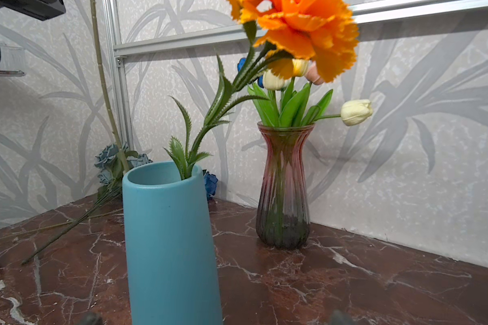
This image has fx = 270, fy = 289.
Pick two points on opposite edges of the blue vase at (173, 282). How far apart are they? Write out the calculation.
Actual size ≈ 8.3 cm
Edges: (129, 287), (217, 279)
Size in pixels = √((217 − 129)² + (287 − 279)²) = 88 px
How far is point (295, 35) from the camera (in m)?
0.125
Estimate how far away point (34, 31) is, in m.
0.715
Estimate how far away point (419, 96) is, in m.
0.479
